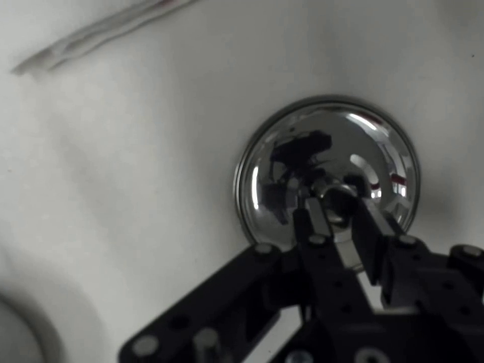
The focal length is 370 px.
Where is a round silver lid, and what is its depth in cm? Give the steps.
Pixel: (331, 145)
Endpoints: (243, 156), (418, 198)
Size in pixels = √((418 − 243)² + (198 − 156)²) = 180 px
Actual size ≈ 9.0 cm
Depth = focal length × actual size / size in pixels = 370 × 9.0 / 180 = 18.5 cm
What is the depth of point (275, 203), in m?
0.182
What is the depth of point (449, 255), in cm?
12.0
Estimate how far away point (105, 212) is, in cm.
18.4
